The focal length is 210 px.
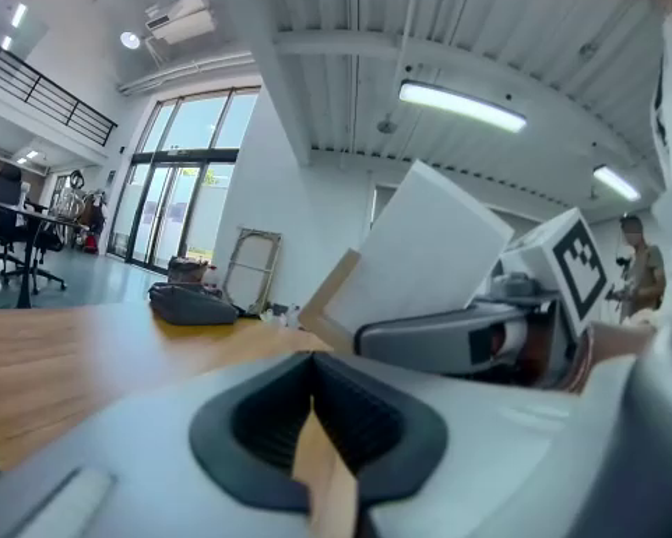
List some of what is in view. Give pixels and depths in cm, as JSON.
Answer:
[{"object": "card", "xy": [435, 253], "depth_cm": 13.6}, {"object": "bag", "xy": [190, 305], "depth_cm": 65.3}]

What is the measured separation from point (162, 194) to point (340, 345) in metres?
4.890

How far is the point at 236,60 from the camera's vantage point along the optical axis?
2.669 metres

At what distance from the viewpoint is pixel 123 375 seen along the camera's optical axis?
0.280 meters

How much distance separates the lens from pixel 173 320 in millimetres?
604

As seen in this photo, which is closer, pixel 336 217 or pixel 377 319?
pixel 377 319

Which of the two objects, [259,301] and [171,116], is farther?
[171,116]

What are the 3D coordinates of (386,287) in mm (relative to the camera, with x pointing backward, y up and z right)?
(-141, -12, 33)

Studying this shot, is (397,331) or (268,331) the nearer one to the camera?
(397,331)

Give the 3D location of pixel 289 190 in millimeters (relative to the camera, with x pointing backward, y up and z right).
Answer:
(-3007, 1190, -684)

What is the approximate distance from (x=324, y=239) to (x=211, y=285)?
1.780 meters

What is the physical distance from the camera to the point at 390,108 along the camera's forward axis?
6.289ft

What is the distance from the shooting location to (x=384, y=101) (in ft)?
6.064

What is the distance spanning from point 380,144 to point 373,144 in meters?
0.098

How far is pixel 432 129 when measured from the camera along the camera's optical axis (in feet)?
7.047

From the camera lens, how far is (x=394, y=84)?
160.6 cm

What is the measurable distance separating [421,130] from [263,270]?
2760 millimetres

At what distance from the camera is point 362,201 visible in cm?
306.3
